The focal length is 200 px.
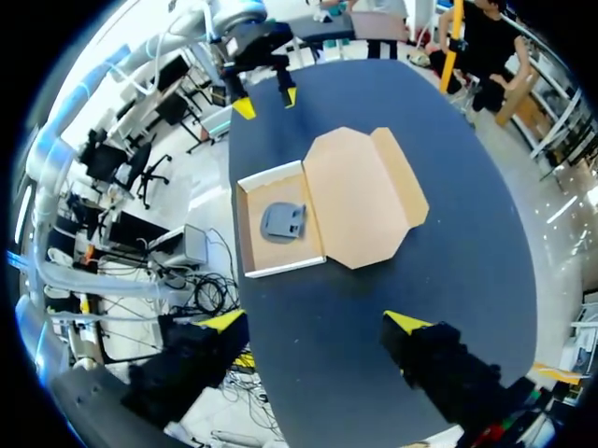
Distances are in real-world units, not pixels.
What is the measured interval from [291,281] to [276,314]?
0.069 meters

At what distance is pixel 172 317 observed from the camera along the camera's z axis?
0.845m

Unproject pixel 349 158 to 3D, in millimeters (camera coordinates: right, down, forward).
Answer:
(67, -146, 326)

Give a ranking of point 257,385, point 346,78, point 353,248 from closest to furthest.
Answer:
1. point 353,248
2. point 346,78
3. point 257,385

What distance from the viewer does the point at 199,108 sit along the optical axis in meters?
1.668

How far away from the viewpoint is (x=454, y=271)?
29.7 centimetres

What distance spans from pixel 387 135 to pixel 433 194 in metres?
0.158

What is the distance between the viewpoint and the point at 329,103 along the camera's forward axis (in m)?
0.452

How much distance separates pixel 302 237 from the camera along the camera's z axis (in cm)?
36.5

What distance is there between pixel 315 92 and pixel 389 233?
19.46 inches

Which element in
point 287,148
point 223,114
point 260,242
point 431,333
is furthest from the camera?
point 223,114

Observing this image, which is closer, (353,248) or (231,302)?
(353,248)

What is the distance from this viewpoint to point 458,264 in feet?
0.977

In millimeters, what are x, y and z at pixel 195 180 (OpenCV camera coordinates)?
(-1062, -537, 1498)

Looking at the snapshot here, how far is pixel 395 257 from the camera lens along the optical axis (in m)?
0.328

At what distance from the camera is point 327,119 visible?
435 millimetres

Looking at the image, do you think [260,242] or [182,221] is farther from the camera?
[182,221]

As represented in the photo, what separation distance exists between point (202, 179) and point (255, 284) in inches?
60.65

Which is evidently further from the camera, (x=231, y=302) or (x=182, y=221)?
(x=182, y=221)

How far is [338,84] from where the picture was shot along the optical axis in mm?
473

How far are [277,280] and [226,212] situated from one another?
114.0 centimetres

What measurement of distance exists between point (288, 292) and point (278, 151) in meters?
0.321

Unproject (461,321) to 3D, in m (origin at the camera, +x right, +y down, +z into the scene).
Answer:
(0.284, 0.157, 0.269)
